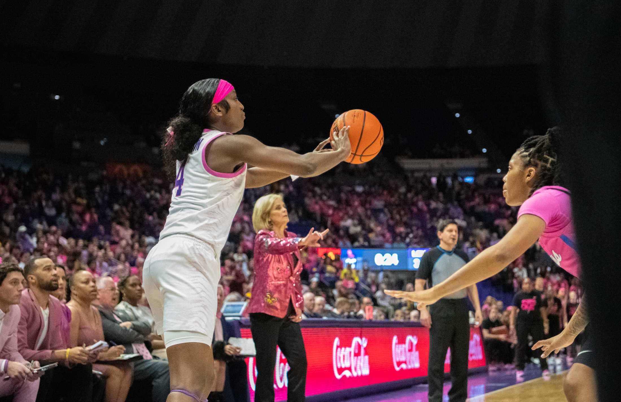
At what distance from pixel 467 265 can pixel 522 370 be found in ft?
36.3

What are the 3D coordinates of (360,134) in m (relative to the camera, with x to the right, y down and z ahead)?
(0.33, -0.44, 4.20)

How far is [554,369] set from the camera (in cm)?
1273

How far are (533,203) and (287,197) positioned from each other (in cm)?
2143

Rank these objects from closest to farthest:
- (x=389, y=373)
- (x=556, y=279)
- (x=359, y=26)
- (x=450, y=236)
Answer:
(x=450, y=236), (x=389, y=373), (x=556, y=279), (x=359, y=26)

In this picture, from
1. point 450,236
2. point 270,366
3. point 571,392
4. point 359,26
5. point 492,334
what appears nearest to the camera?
point 571,392

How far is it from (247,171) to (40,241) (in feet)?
35.7

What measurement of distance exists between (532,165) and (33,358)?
4.25 meters

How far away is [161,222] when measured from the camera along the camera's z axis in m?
19.0

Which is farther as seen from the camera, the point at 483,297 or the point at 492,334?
the point at 483,297

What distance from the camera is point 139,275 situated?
12.0 m

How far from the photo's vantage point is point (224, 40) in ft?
75.5

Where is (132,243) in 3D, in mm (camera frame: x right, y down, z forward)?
(-4335, 1035, 15492)

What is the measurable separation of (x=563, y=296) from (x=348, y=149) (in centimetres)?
1537

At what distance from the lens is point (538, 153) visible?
3168mm

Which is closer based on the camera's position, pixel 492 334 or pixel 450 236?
pixel 450 236

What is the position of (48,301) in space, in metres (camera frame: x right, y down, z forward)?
(-2.34, 0.90, 5.68)

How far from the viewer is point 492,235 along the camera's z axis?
22.0m

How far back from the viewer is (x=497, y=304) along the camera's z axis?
595 inches

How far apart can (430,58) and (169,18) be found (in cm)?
950

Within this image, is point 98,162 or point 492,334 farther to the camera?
point 98,162

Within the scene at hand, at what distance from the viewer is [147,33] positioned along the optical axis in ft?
72.8

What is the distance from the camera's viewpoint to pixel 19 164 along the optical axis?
839 inches
